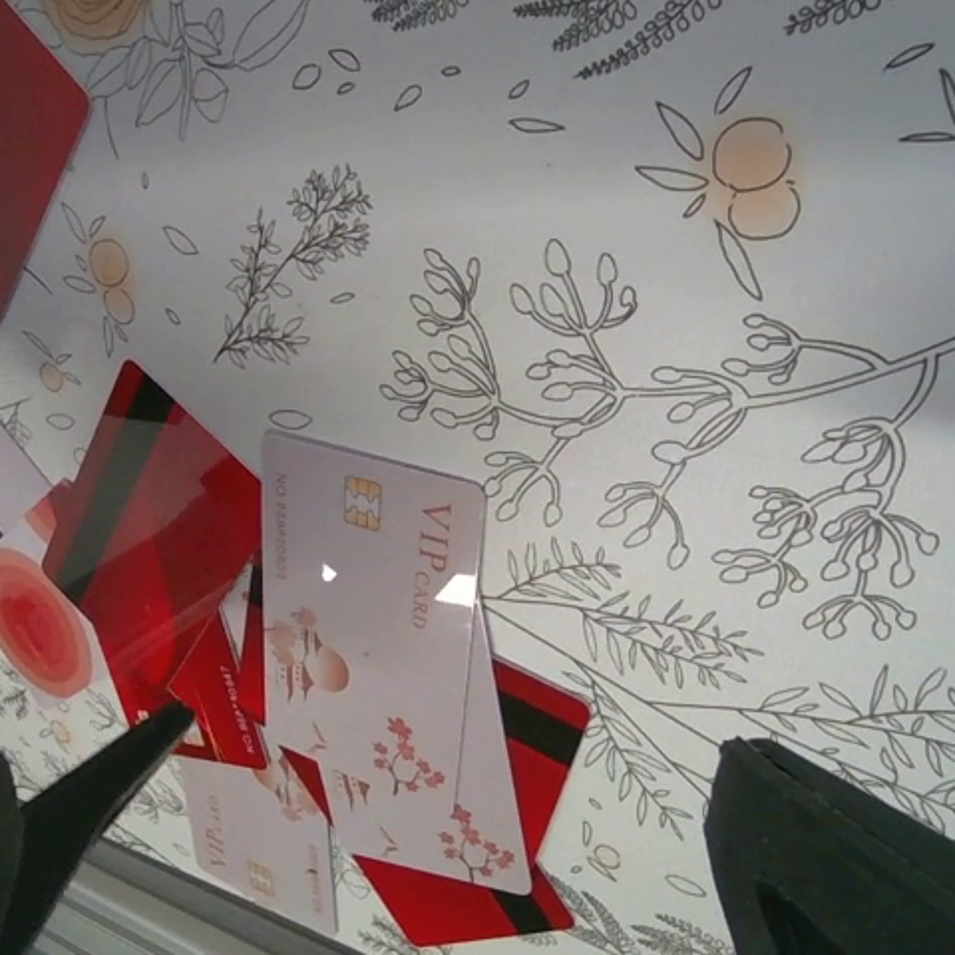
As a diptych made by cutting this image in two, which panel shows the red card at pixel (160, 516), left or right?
Left.
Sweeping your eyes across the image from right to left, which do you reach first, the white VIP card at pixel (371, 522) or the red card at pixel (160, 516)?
The white VIP card.
